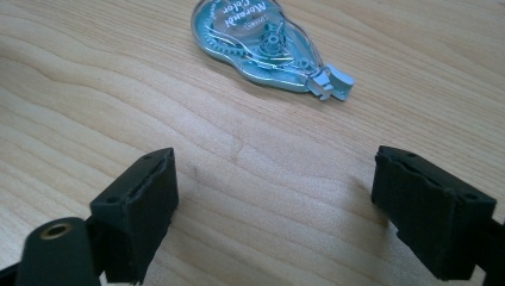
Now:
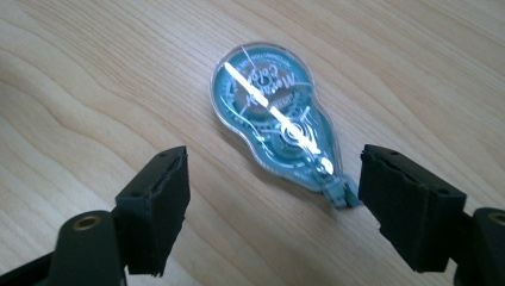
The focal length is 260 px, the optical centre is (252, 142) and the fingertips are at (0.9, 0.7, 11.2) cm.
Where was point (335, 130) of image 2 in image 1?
[309, 37]
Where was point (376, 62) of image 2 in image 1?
[335, 0]
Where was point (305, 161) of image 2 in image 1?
[287, 63]
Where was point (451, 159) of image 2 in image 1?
[419, 56]
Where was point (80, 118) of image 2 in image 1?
[70, 72]
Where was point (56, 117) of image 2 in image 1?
[46, 74]
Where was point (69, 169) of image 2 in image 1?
[62, 112]
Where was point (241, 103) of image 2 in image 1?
[221, 27]
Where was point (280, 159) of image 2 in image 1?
[264, 67]
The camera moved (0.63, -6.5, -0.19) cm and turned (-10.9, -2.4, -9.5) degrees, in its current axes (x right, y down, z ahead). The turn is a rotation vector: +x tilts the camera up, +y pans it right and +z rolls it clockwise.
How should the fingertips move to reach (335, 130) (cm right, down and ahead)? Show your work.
In image 1: (309, 37)
Lens distortion: small
With the camera's turn undone = (309, 37) rotated by (10.9, 2.4, 9.5) degrees = (350, -14)
Parallax in y = -14 − 130 = -144 px
Pixels from centre = -14 − 142 = -156 px
Depth = (focal length × move down − pixels from centre × move ahead) ÷ parallax = (260 × (-6.5) − (-156) × (-0.19)) ÷ (-144) = (-1690 − 29.64) ÷ (-144) = -1719.64 ÷ (-144) = 11.9 cm
Right of the camera = (x − centre x) × depth ÷ focal length = (335 − 252) × 11.9 ÷ 260 = 3.8 cm
Down from the camera = (y − centre y) × depth ÷ focal length = (130 − 142) × 11.9 ÷ 260 = -0.5 cm
Offset = (right, down, depth) − fingertips = (3.8, -0.5, 11.9) − (0.9, 0.7, 11.2) = (2.9, -1.2, 0.7) cm
Is that point where the fingertips would close? maybe
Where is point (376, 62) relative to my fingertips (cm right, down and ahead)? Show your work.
In image 1: (335, 0)
Lens distortion: small
With the camera's turn undone = (335, 0) rotated by (10.9, 2.4, 9.5) degrees = (389, -56)
Parallax in y = -56 − 62 = -118 px
Pixels from centre = -56 − 142 = -198 px
Depth = (focal length × move down − pixels from centre × move ahead) ÷ parallax = (260 × (-6.5) − (-198) × (-0.19)) ÷ (-118) = (-1690 − 37.62) ÷ (-118) = -1727.62 ÷ (-118) = 14.6 cm
Right of the camera = (x − centre x) × depth ÷ focal length = (376 − 252) × 14.6 ÷ 260 = 7.0 cm
Down from the camera = (y − centre y) × depth ÷ focal length = (62 − 142) × 14.6 ÷ 260 = -4.5 cm
Offset = (right, down, depth) − fingertips = (7.0, -4.5, 14.6) − (0.9, 0.7, 11.2) = (6.1, -5.2, 3.4) cm
Is that point where the fingertips would close? no
